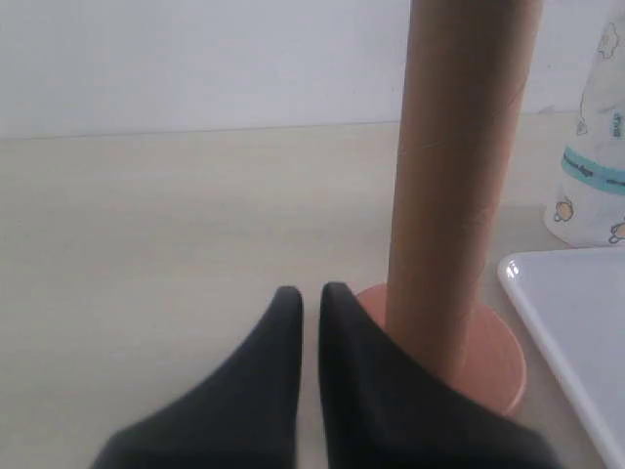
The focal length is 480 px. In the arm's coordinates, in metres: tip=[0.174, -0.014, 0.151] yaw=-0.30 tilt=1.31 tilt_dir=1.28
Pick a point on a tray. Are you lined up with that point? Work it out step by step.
Tray: pixel (576, 333)
Spot straight below the gripper: below the picture
Gap right in the picture ≈ 0.184 m
Gap up in the picture ≈ 0.155 m
Picture right, in the arm's axes = (cos(yaw), sin(yaw)) = (cos(-0.30), sin(-0.30)) = (0.955, -0.296)
Picture up, in the arm's axes = (-sin(yaw), cos(yaw)) = (0.296, 0.955)
Move = gap right × picture right + gap up × picture up = 0.184 × (0.955, -0.296) + 0.155 × (0.296, 0.955) = (0.222, 0.094) m
New position = tip + move = (0.174, -0.014) + (0.222, 0.094) = (0.396, 0.080) m
Distance to move = √(0.222² + 0.094²) = 0.241 m
Lined up (within 0.02 m)? 0.241 ≥ 0.02, so no
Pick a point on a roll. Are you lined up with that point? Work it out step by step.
Roll: pixel (596, 147)
Spot straight below the gripper: below the picture
Gap right in the picture ≈ 0.225 m
Gap up in the picture ≈ 0.271 m
Picture right, in the arm's axes = (cos(yaw), sin(yaw)) = (cos(-0.30), sin(-0.30)) = (0.955, -0.296)
Picture up, in the arm's axes = (-sin(yaw), cos(yaw)) = (0.296, 0.955)
Move = gap right × picture right + gap up × picture up = 0.225 × (0.955, -0.296) + 0.271 × (0.296, 0.955) = (0.295, 0.192) m
New position = tip + move = (0.174, -0.014) + (0.295, 0.192) = (0.469, 0.178) m
Distance to move = √(0.295² + 0.192²) = 0.352 m
Lined up (within 0.02 m)? 0.352 ≥ 0.02, so no
